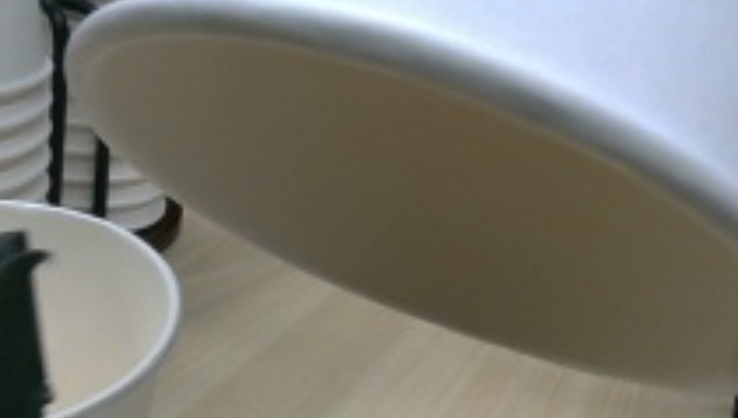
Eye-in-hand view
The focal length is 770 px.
Can you tell how far the surface at [240, 296] is from the camera?

35 centimetres.

Can you tell how far the surface at [86, 370] is from the camera?

19 centimetres.

Can you tell how far the surface at [36, 64] is from the camera?

26 centimetres.

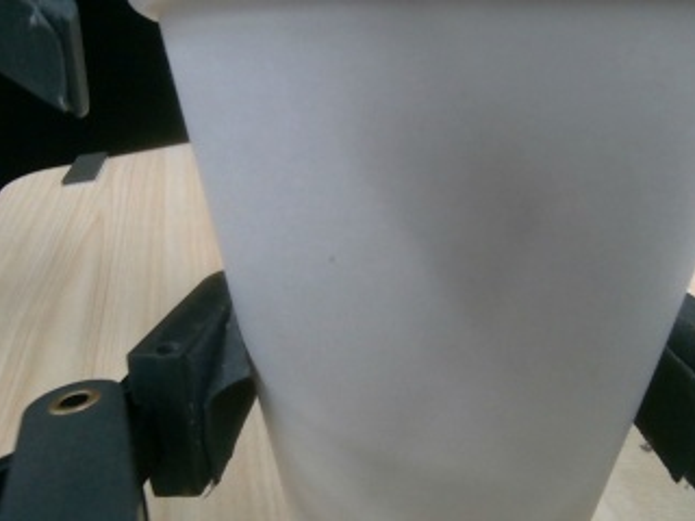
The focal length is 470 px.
Can you tell how far the surface at [433, 476] is from the camera?

6 centimetres.

Can you tell how far the surface at [561, 391] is from the camera?

5 centimetres.

Can you tell how far the surface at [292, 439] is from the camera?

7 centimetres.

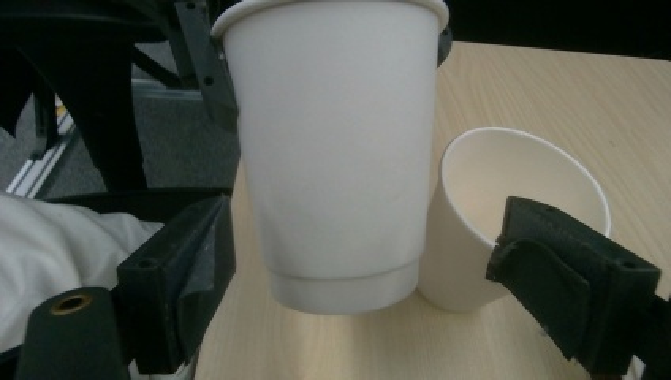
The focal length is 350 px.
Can you tell how far the surface at [246, 276] is from the camera?

25 centimetres.

Can you tell how far the surface at [174, 186] is from the camera?

98 centimetres.

Can you tell how far the surface at [241, 222] is from the camera?

27 centimetres.

